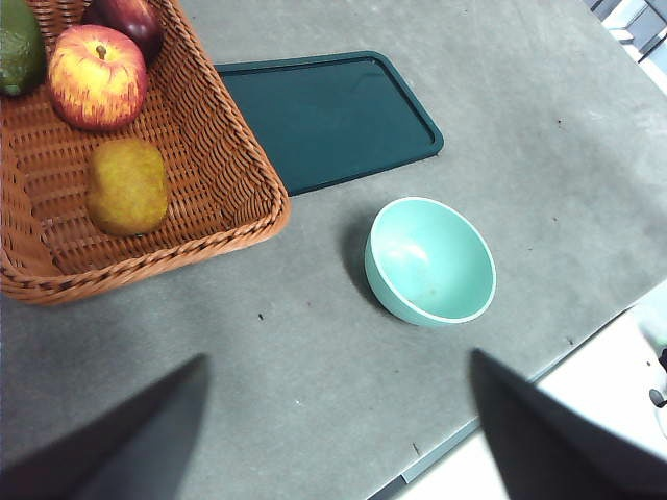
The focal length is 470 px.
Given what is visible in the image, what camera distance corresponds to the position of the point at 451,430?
0.387 meters

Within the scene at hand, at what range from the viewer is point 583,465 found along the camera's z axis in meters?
0.073

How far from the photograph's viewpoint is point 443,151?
0.560 meters

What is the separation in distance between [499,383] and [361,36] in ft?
1.956

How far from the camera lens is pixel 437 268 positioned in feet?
1.483

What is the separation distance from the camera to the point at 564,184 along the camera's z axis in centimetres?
61.9

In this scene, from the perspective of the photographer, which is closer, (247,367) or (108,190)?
(108,190)

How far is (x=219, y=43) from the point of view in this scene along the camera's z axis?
1.666 ft

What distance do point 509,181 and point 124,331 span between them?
0.455 m

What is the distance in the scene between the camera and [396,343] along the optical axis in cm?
40.9

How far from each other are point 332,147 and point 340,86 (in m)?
0.098

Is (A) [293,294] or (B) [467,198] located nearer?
(A) [293,294]

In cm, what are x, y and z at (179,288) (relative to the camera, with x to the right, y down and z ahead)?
(-12.3, 2.8, 36.1)

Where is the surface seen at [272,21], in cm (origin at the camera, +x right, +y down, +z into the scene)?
(-8.1, -27.1, 56.1)

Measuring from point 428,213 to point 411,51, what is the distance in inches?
12.16

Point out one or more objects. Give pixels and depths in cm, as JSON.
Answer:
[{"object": "brownish kiwi", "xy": [127, 188], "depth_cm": 32.2}]

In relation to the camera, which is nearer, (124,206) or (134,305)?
(124,206)

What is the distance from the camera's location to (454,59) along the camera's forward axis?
0.671 metres
